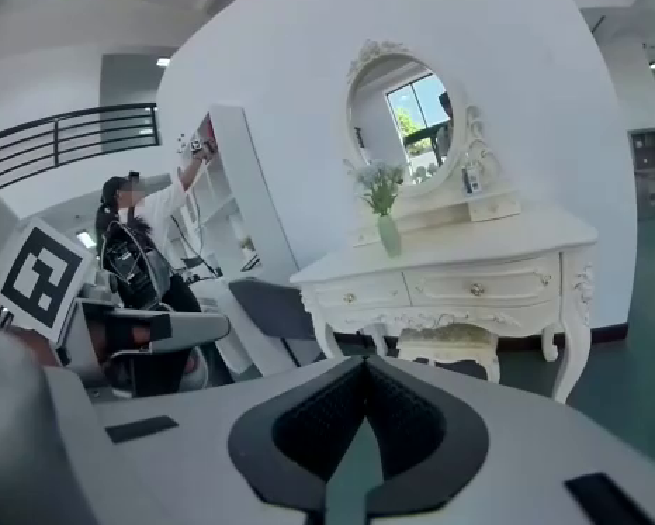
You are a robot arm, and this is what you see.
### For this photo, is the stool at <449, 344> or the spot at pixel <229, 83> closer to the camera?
The stool at <449, 344>.

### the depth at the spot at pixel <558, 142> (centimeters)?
40.2 centimeters.

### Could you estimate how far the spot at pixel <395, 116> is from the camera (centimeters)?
75.6 centimeters.

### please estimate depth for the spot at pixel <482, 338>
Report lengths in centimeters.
56.6 centimeters.

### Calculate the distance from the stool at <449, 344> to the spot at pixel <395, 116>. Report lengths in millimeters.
935 millimeters.

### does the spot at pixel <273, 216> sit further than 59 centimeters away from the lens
Yes.

